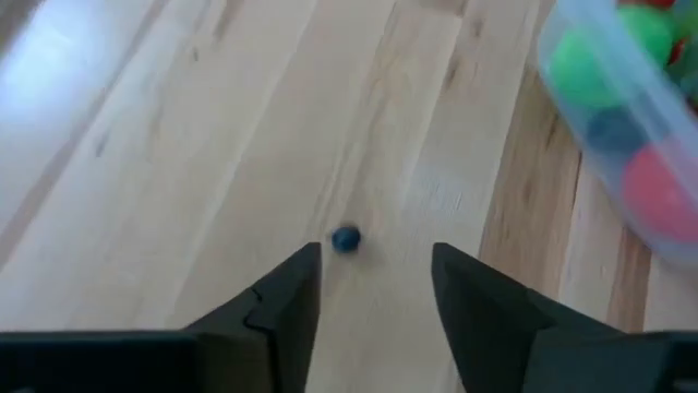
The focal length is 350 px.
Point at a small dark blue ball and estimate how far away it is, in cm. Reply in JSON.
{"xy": [346, 239], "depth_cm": 17.4}
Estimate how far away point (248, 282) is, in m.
0.182
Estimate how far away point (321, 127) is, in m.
0.208
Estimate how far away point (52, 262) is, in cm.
18.4
